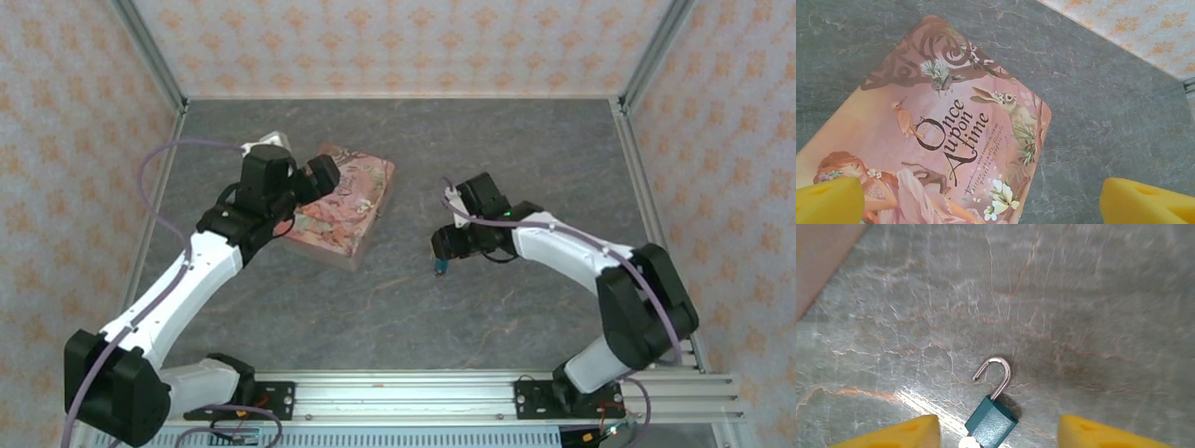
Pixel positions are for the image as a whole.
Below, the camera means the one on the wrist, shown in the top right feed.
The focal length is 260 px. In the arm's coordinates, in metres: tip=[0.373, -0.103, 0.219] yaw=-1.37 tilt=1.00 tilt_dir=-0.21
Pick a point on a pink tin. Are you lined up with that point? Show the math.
Pink tin: at (948, 153)
Where the gripper would land, going straight down: (895, 201)
Gap right in the image ≈ 0.040 m
Gap up in the image ≈ 0.040 m
Image right, in the arm's axes = (cos(yaw), sin(yaw)) = (cos(-1.37), sin(-1.37)) = (0.199, -0.980)
Image up, in the arm's axes = (-sin(yaw), cos(yaw)) = (0.980, 0.199)
Move = gap right × image right + gap up × image up = 0.040 × (0.199, -0.980) + 0.040 × (0.980, 0.199) = (0.047, -0.031) m
Goal = tip + move = (0.373, -0.103) + (0.047, -0.031) = (0.420, -0.134) m
Length of the move = √(0.047² + (-0.031)²) = 0.056 m
Lined up (within 0.02 m)? 0.056 ≥ 0.02, so no
